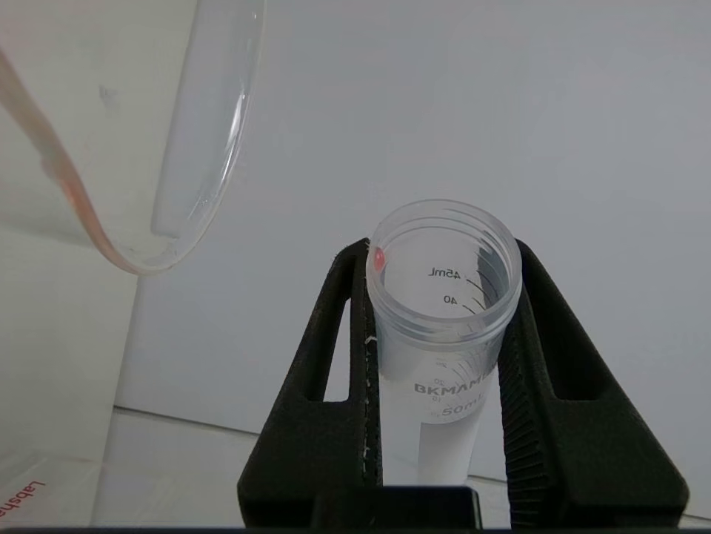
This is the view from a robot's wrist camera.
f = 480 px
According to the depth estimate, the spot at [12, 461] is 23.7 cm from the camera.
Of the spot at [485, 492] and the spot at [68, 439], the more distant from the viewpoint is the spot at [485, 492].
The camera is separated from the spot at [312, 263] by 34.8 cm.
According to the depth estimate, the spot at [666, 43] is 33.6 cm from the camera.
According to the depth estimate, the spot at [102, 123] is 25.6 cm from the camera.
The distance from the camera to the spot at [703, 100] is 33.9 cm.
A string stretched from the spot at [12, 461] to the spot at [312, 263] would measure 19.5 cm.
